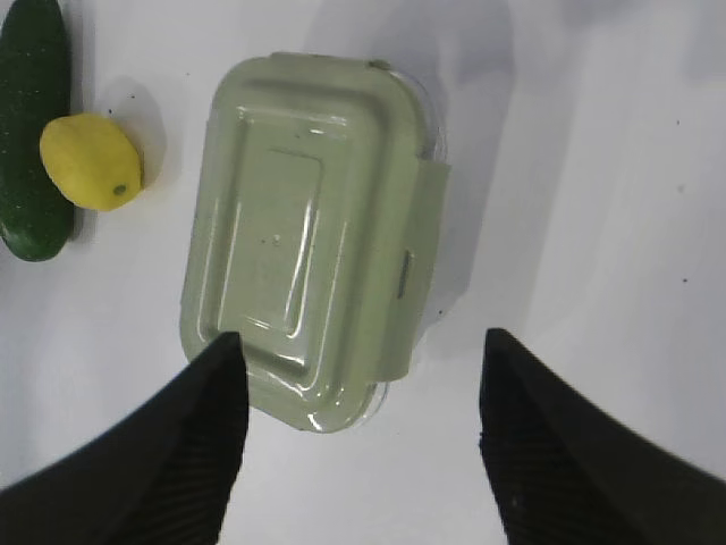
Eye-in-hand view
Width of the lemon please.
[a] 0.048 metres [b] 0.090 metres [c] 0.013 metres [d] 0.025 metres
a
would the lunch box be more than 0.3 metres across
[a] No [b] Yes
a
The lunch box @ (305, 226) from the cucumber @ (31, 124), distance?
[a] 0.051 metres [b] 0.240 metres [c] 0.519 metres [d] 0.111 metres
b
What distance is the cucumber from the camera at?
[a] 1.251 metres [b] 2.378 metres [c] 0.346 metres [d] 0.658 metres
c
